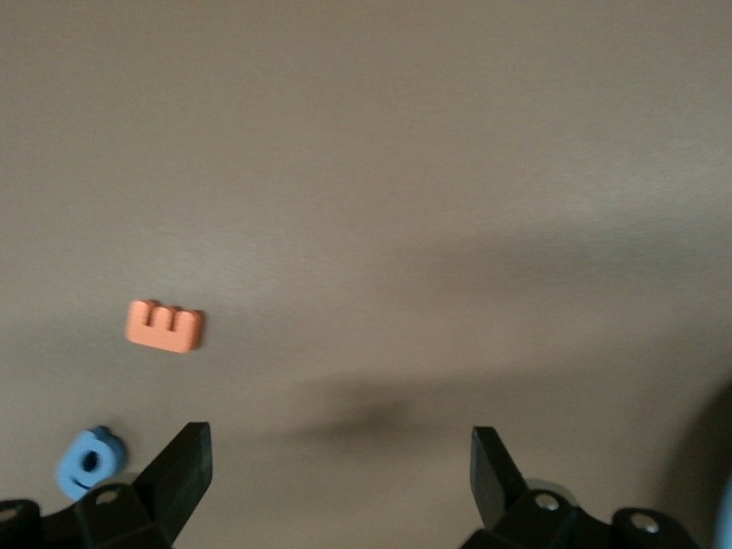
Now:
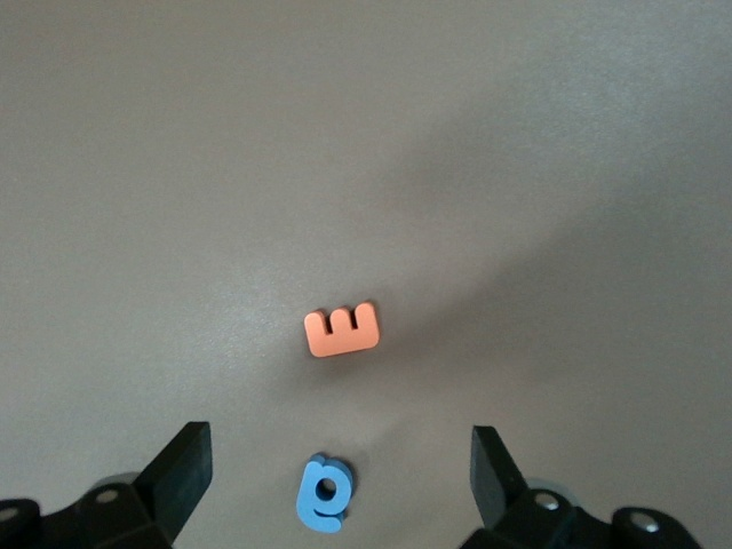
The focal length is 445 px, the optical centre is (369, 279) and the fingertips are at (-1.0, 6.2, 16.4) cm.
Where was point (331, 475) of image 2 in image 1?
[100, 450]
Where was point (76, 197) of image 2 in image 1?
out of view
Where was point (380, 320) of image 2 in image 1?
[200, 334]
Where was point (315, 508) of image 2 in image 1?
[73, 475]
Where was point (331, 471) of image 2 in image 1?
[100, 447]
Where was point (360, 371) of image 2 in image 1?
[155, 367]
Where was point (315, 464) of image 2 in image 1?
[89, 435]
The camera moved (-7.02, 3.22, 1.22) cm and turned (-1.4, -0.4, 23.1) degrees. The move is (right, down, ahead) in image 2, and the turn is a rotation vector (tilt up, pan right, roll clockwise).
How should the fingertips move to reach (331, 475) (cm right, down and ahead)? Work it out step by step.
In image 1: (100, 450)
Lens distortion: small
Corrected for the turn = (100, 450) rotated by (1.4, 0.4, -23.1) degrees = (192, 527)
Disparity in x = 192 − 331 = -139 px
Pixels from centre = 192 − 369 = -177 px
Depth = (focal length × move right − pixels from centre × move ahead) ÷ disparity = (445 × (-7.02) − (-177) × 1.22) ÷ (-139) = (-3123.9 − (-215.94)) ÷ (-139) = -2907.96 ÷ (-139) = 20.9 cm
Right of the camera = (x − centre x) × depth ÷ focal length = (331 − 369) × 20.9 ÷ 445 = -1.8 cm
Down from the camera = (y − centre y) × depth ÷ focal length = (475 − 279) × 20.9 ÷ 445 = 9.2 cm
Offset = (right, down, depth) − fingertips = (-1.8, 9.2, 20.9) − (-1.0, 6.2, 16.4) = (-0.8, 3.0, 4.5) cm
If I closed now, would that point be between the fingertips? no
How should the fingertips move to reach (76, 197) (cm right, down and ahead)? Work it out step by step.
In image 1: out of view, so can't triangulate
Depth by eye ≈ 21.3 cm
Right of the camera ≈ -14.2 cm
Down from the camera ≈ -4.0 cm
Offset = (right, down, depth) − fingertips = (-14.2, -4.0, 21.3) − (-1.0, 6.2, 16.4) = (-13.2, -10.2, 4.9) cm
If I closed now, would that point be between the fingertips? no
